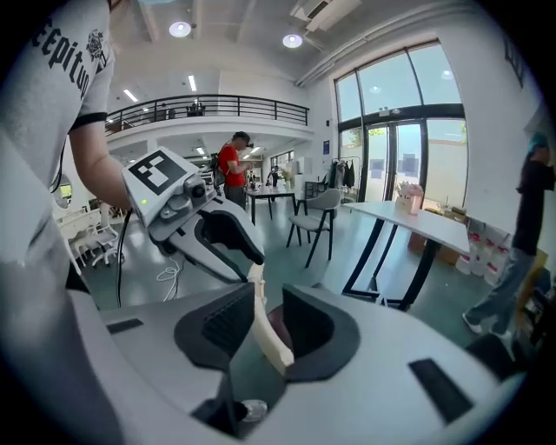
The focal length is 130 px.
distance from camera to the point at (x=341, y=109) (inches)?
129.8 in

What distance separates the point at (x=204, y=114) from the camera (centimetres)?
335.4 cm

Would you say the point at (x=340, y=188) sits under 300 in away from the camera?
Yes

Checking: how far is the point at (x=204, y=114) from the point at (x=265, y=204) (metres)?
3.749 m

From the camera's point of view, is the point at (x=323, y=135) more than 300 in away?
No

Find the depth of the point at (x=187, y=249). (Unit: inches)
5.0 in

